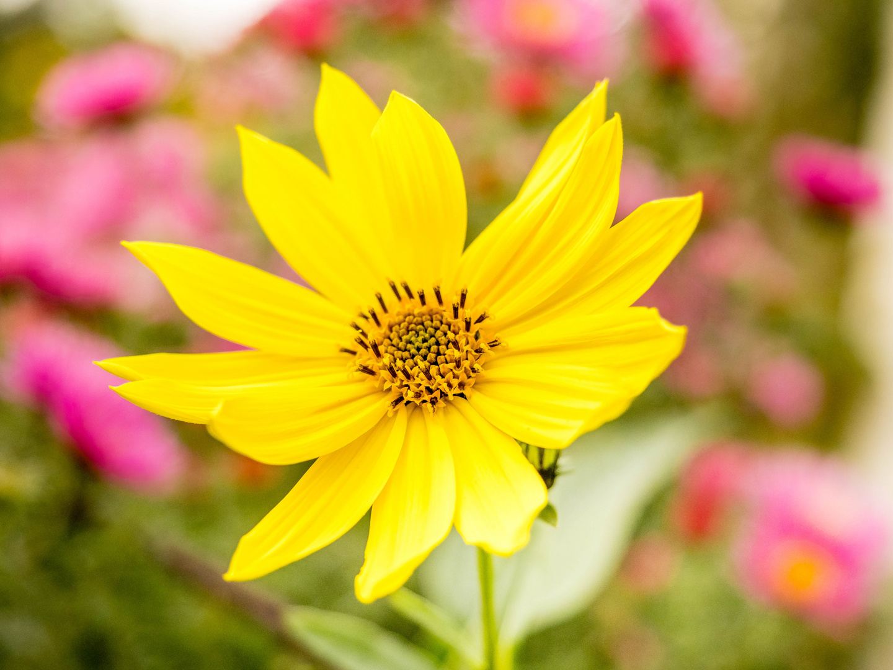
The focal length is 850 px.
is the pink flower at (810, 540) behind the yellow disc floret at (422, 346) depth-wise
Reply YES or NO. YES
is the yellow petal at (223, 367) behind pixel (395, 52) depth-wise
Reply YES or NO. NO
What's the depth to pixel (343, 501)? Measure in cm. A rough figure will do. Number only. 9
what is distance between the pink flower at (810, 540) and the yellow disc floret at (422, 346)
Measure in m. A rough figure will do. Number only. 0.12
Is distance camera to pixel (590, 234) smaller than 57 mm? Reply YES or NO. NO
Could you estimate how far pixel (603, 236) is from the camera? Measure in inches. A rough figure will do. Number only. 4
